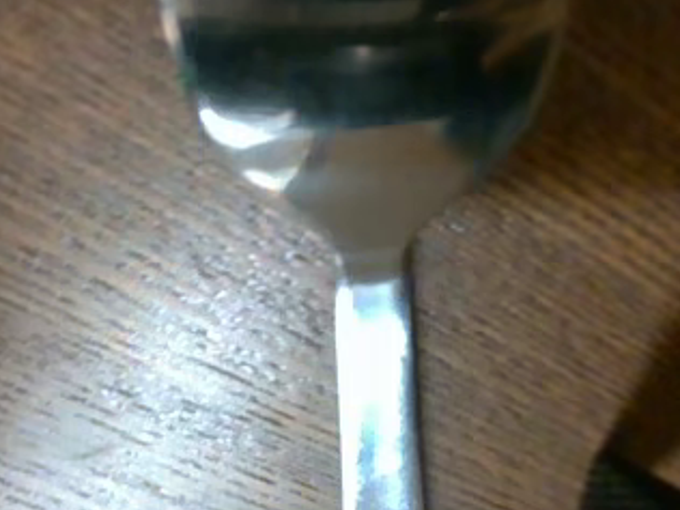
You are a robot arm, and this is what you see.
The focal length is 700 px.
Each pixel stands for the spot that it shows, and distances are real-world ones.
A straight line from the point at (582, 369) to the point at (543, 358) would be 5 mm long.
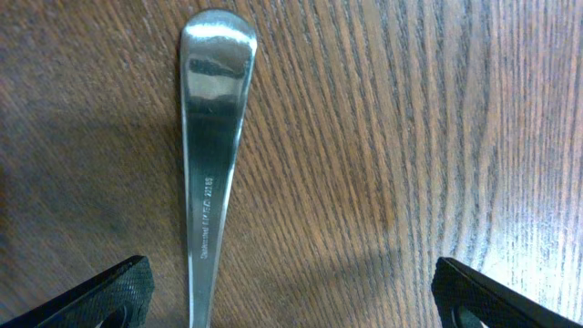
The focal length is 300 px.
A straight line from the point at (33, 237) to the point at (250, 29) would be 105 mm long.
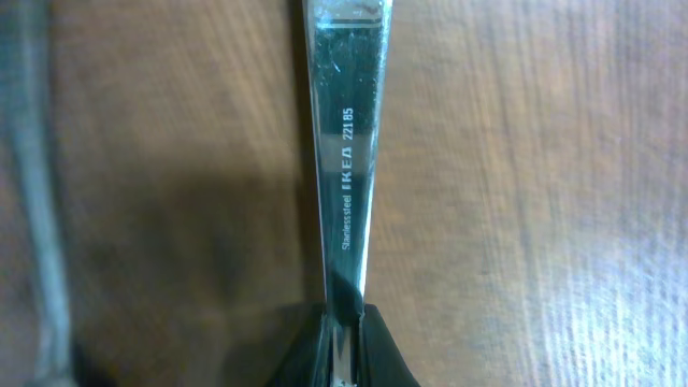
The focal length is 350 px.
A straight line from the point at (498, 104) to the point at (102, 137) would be 91 mm long.
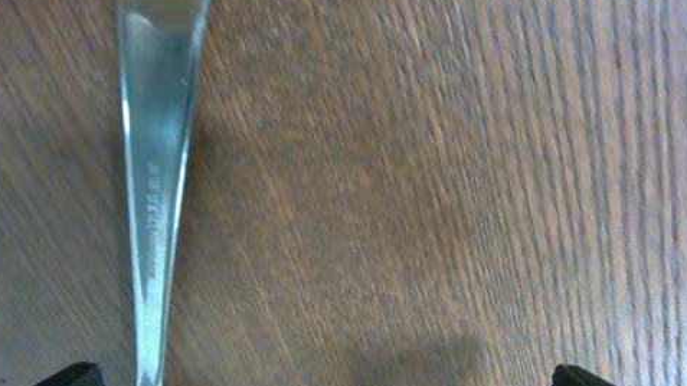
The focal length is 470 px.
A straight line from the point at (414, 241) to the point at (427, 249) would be 4 mm long.
